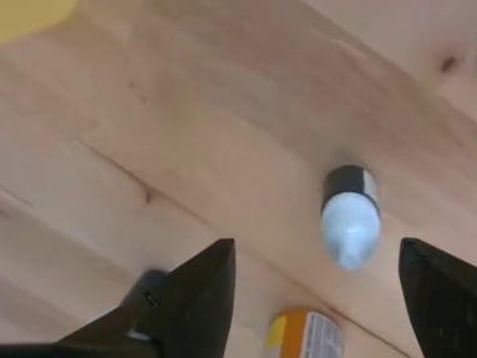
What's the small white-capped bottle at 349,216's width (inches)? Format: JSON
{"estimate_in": 0.7}

